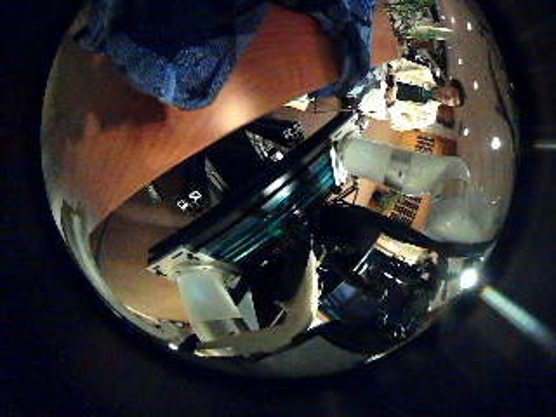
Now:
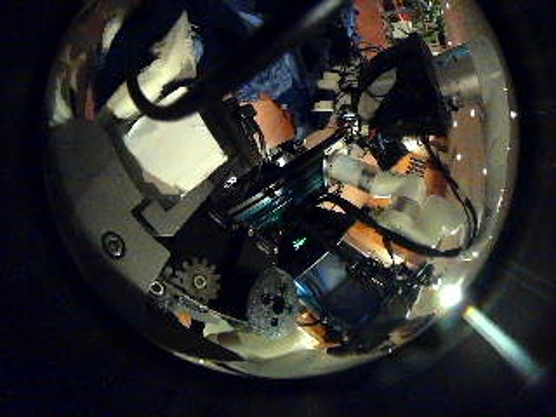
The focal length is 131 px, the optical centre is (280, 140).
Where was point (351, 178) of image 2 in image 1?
[375, 168]
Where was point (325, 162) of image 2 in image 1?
[334, 152]
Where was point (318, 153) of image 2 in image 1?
[321, 143]
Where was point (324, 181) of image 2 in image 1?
[334, 178]
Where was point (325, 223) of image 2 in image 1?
[341, 234]
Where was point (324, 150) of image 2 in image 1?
[329, 136]
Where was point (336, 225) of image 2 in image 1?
[356, 237]
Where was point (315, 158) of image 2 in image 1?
[318, 150]
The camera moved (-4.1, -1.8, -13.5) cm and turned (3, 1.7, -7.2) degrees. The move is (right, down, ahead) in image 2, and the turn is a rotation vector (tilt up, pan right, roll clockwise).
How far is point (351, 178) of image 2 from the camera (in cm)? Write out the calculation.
Match in image 1: (375, 168)
Lens distortion: too large to triangulate
Depth ≈ 36.8 cm
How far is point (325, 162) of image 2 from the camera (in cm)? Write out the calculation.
Match in image 1: (334, 152)
Lens distortion: small
With the camera's turn undone = (334, 152) rotated by (-3, -1.7, 7.2) degrees = (328, 165)
Disparity in x = 328 - 325 = 3 px, too small to triangulate
Depth ≈ 42.1 cm
